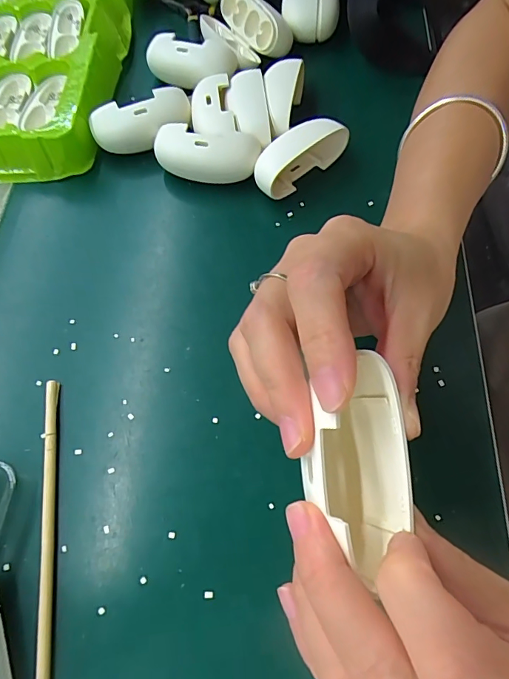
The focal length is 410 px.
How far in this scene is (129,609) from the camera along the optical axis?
186mm

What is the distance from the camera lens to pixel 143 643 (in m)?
0.181

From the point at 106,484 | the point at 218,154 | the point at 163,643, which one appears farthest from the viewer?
the point at 218,154

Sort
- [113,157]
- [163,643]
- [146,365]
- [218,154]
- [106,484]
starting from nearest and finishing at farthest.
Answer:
[163,643], [106,484], [146,365], [218,154], [113,157]

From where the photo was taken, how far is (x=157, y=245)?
0.264 meters

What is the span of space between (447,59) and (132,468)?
0.306m

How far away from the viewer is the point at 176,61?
0.303 meters

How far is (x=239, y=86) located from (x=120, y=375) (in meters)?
0.218

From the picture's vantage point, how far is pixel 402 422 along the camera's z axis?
128 mm

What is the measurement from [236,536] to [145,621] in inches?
2.06

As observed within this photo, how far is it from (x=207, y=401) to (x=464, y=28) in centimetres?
28.5

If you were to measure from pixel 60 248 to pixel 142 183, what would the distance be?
2.84 inches

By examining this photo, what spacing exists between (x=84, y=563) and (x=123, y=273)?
15.9cm

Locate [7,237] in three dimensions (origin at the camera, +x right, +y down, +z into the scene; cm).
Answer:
(-16.2, -6.7, 27.2)

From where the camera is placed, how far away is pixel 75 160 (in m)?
0.280

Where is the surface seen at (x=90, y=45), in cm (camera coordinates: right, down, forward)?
(-11.7, -21.0, 29.6)

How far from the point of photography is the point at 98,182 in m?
0.288

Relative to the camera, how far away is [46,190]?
11.26 inches

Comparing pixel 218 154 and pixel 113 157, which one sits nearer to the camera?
pixel 218 154

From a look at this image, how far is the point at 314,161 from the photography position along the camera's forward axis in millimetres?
283

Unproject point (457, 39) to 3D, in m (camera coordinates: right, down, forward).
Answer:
(0.129, -0.190, 0.263)

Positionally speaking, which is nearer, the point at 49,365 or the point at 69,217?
the point at 49,365

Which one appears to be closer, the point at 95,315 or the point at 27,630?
the point at 27,630
